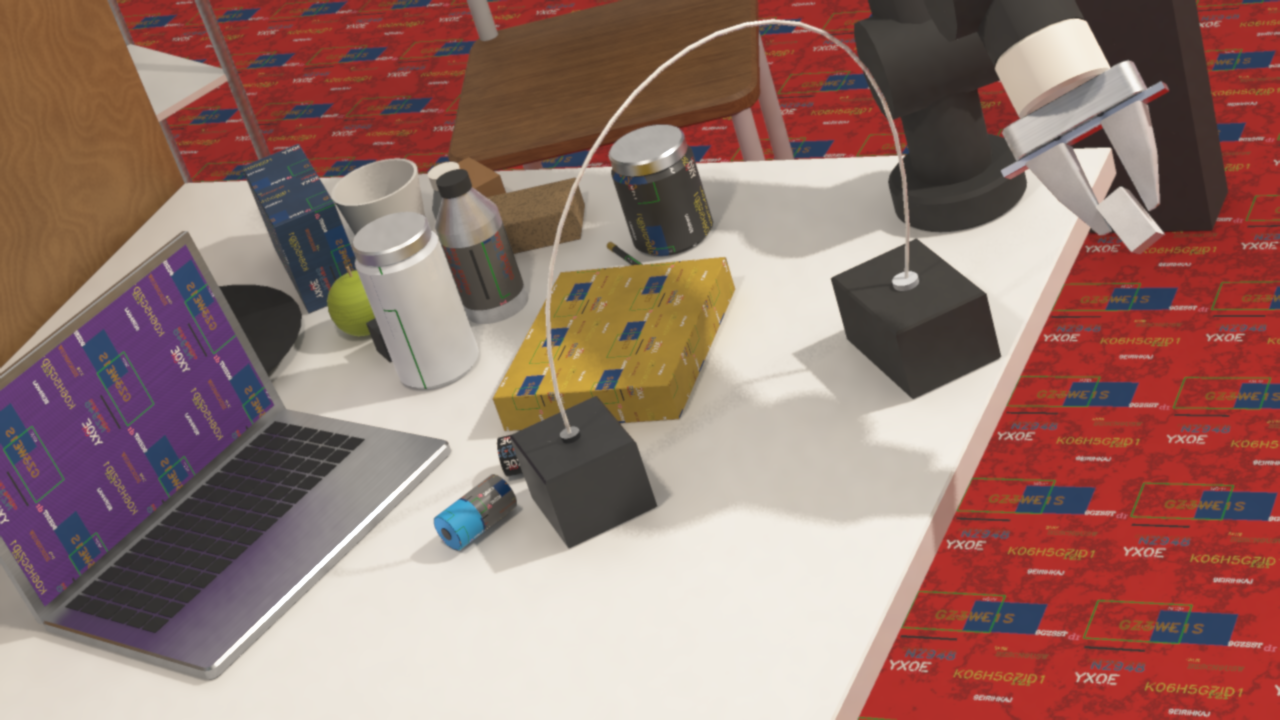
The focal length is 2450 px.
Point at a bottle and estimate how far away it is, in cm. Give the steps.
Pixel: (478, 251)
Edges: (449, 171), (502, 320)
Span in pixels = √((502 - 449)² + (320 - 171)²) = 158 px
Real span ≈ 14.6 cm
Depth = focal length × real span / span in pixels = 2450 × 14.6 / 158 = 226.4 cm
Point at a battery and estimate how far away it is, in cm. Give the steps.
Pixel: (475, 512)
Edges: (441, 537), (509, 486)
Span in pixels = √((509 - 441)² + (537 - 486)²) = 85 px
Real span ≈ 6.8 cm
Depth = focal length × real span / span in pixels = 2450 × 6.8 / 85 = 196.0 cm
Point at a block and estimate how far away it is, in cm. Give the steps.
Pixel: (1130, 220)
Edges: (1109, 195), (1150, 245)
Span in pixels = √((1150 - 1109)² + (245 - 195)²) = 65 px
Real span ≈ 4.5 cm
Depth = focal length × real span / span in pixels = 2450 × 4.5 / 65 = 169.6 cm
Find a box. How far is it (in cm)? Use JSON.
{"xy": [540, 215], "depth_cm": 230.8}
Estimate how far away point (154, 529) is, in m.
2.064
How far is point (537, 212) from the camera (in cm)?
231.5
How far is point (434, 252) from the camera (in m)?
2.107
